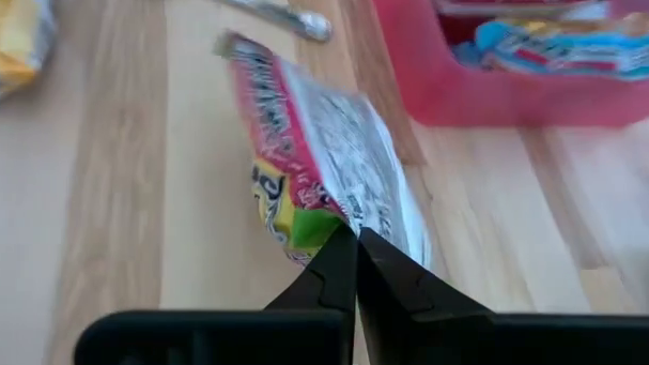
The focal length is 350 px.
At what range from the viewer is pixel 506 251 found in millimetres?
232

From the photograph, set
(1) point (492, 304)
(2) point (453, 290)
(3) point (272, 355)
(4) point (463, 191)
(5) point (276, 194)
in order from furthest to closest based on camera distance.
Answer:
1. (4) point (463, 191)
2. (1) point (492, 304)
3. (5) point (276, 194)
4. (2) point (453, 290)
5. (3) point (272, 355)

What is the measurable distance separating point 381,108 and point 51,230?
0.699ft

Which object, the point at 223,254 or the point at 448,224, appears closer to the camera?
the point at 223,254

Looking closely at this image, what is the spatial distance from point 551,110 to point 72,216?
322mm

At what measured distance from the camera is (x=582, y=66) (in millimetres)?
210

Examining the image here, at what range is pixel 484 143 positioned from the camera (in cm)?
26.7

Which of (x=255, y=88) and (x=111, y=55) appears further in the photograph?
(x=111, y=55)

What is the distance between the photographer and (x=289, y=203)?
106mm

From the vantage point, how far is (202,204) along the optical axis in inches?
7.77

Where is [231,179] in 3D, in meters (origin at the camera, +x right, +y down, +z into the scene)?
(-0.055, -0.002, 0.208)

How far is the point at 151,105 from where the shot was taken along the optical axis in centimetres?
21.6

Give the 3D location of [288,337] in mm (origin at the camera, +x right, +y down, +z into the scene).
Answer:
(-4, 15, 35)

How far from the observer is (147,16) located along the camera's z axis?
24.3 centimetres

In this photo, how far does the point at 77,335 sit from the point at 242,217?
9.3cm

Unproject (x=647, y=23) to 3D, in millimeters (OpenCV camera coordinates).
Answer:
(197, -97, 211)

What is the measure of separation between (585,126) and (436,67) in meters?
0.186

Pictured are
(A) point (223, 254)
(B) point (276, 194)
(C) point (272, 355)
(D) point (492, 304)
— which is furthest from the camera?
(D) point (492, 304)

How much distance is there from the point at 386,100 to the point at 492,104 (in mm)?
73

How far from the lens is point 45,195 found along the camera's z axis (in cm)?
18.0

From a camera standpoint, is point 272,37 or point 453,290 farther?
point 272,37

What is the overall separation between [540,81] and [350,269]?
0.209m

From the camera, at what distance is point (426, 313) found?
0.188ft
